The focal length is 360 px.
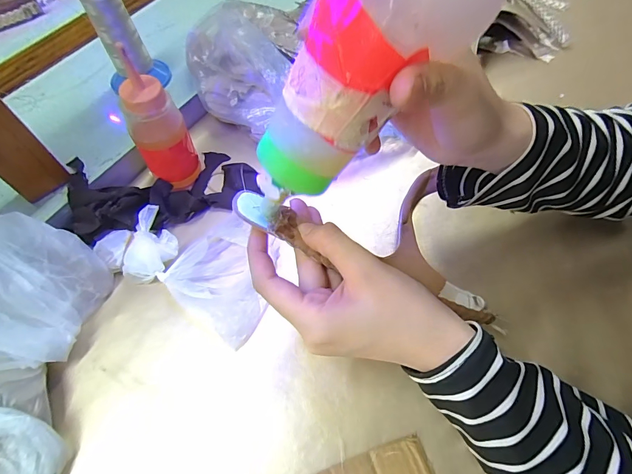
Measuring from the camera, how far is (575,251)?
1.133 ft

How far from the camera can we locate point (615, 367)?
0.973 ft

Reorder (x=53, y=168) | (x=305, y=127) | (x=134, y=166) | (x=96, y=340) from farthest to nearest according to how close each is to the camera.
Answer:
1. (x=134, y=166)
2. (x=53, y=168)
3. (x=96, y=340)
4. (x=305, y=127)

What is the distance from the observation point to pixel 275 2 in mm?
540

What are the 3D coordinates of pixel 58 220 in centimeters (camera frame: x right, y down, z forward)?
(-24.7, -1.5, 34.9)

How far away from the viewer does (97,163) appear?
0.375 meters

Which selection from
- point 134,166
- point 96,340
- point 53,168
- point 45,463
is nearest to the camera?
point 45,463

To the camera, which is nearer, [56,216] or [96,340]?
[96,340]

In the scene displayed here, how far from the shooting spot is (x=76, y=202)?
35.1 cm

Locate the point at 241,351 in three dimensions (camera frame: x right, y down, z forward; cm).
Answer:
(-6.3, 9.6, 30.5)

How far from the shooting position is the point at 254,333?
1.011ft

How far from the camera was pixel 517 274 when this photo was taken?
0.337m

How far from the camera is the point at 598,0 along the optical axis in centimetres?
53.6

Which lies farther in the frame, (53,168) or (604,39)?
(604,39)

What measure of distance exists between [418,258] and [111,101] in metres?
0.377

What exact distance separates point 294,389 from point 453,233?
0.209 meters

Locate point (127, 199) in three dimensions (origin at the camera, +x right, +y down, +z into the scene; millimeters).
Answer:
(-182, -37, 351)

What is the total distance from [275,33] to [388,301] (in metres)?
0.388

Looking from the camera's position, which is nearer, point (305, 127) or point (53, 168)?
point (305, 127)

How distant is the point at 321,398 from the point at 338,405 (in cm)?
1.4

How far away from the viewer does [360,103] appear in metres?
0.152

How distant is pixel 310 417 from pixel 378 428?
52 mm

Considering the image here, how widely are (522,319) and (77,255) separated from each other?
38.9 centimetres
